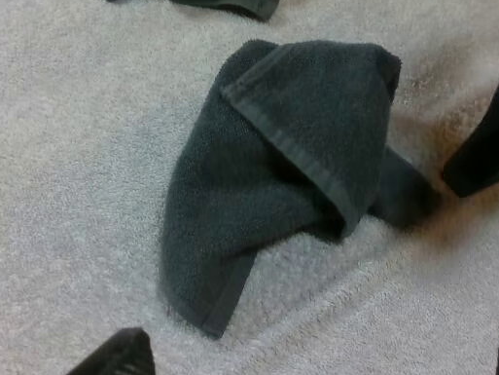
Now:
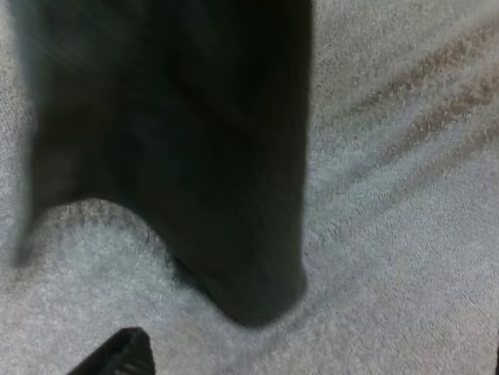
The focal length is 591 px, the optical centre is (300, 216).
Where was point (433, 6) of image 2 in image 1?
[429, 81]
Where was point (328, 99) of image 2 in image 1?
hidden
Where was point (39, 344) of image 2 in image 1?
out of view
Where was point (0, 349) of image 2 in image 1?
out of view
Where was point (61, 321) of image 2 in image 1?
out of view
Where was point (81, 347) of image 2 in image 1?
out of view
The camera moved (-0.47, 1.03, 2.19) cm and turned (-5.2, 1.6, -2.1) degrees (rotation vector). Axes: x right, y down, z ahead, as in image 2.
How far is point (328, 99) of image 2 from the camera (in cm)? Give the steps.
Match in image 1: hidden, so can't triangulate
Depth by eye ≈ 40.8 cm
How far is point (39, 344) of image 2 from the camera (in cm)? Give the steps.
Match in image 1: out of view, so can't triangulate
Depth by eye ≈ 31.5 cm
